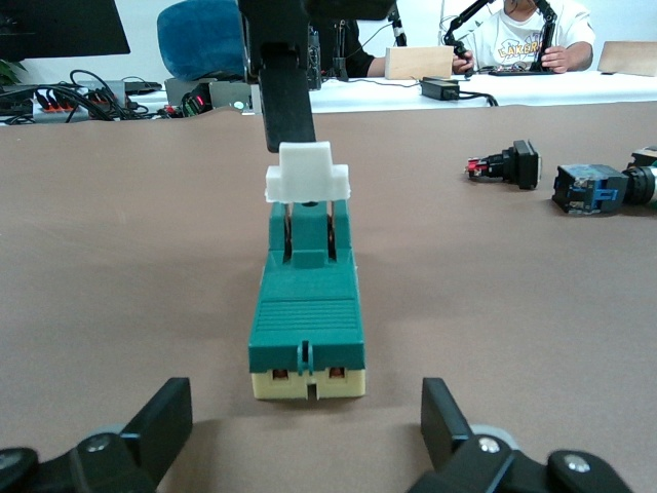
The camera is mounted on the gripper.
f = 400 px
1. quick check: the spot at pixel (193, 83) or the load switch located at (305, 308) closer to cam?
the load switch located at (305, 308)
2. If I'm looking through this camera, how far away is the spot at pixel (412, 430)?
0.14 metres
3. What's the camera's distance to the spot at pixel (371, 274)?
0.24 metres
